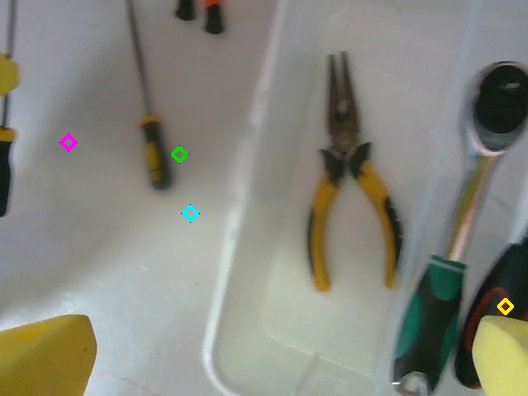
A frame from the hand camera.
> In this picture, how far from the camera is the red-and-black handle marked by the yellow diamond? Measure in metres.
0.151 meters
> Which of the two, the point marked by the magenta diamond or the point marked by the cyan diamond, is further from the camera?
The point marked by the magenta diamond
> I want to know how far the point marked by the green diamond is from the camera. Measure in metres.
0.316 meters
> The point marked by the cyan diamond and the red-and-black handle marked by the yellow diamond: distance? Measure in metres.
0.229 meters
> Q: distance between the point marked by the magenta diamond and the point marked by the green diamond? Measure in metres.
0.123 meters
